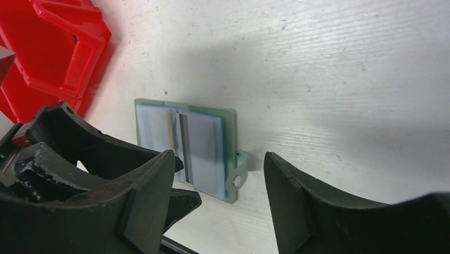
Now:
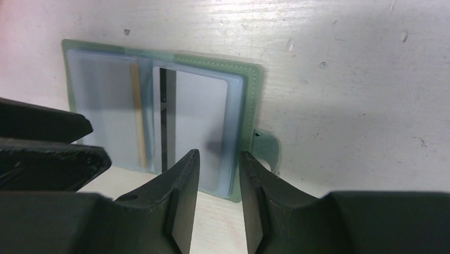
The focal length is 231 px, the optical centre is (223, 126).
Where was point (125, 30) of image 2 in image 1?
[165, 92]
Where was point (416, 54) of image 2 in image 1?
[317, 98]
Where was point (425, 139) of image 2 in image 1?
[339, 155]
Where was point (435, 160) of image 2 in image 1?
[350, 170]
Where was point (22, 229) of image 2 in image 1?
on the gripper
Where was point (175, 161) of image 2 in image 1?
[194, 173]
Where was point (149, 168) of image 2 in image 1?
[180, 178]
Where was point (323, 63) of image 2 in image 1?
[268, 106]
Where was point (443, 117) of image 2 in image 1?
[345, 138]
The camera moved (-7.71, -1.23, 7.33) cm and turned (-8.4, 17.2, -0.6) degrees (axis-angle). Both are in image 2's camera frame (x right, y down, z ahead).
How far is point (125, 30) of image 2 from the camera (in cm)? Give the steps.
Same point in image 1: (165, 92)
Lens distortion: small
Corrected for the turn = (165, 92) rotated by (8.4, -17.2, 0.6) degrees = (79, 48)
Shift in x = 79 - 125 = -46 px
Pixels from centre = 79 - 223 = -144 px
Depth = (focal length * move right - pixels from centre * move ahead) / shift = (231 * (-7.71) - (-144) * 7.33) / (-46) = (-1781.01 - (-1055.52)) / (-46) = -725.49 / (-46) = 15.8 cm
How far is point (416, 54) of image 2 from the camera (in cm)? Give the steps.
Same point in image 1: (317, 98)
Lens distortion: small
Corrected for the turn = (317, 98) rotated by (8.4, -17.2, 0.6) degrees = (245, 66)
Shift in x = 245 - 416 = -171 px
Pixels from centre = 245 - 223 = 22 px
Depth = (focal length * move right - pixels from centre * move ahead) / shift = (231 * (-7.71) - 22 * 7.33) / (-171) = (-1781.01 - 161.26) / (-171) = -1942.27 / (-171) = 11.4 cm
